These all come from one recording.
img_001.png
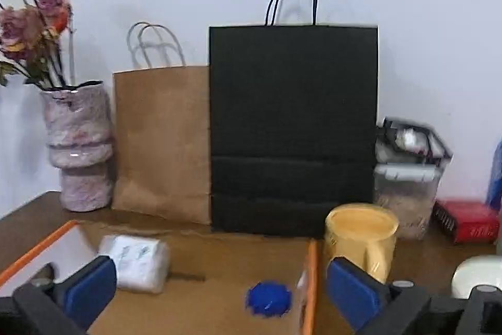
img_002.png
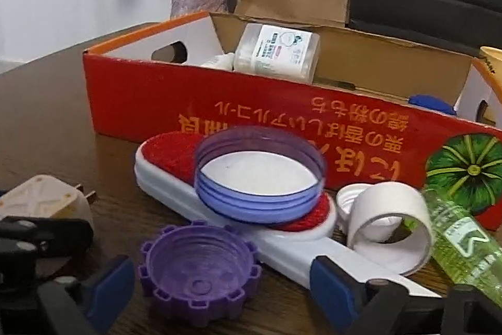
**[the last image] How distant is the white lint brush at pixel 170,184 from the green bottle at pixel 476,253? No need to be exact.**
17 centimeters.

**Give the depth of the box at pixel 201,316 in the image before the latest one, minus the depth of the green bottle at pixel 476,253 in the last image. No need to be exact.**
27 centimeters.

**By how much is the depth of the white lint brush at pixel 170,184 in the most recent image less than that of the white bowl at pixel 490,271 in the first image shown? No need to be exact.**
15 centimeters.

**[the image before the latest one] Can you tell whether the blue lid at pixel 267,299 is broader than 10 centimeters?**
No.

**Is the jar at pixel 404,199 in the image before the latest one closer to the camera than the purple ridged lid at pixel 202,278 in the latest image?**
No.

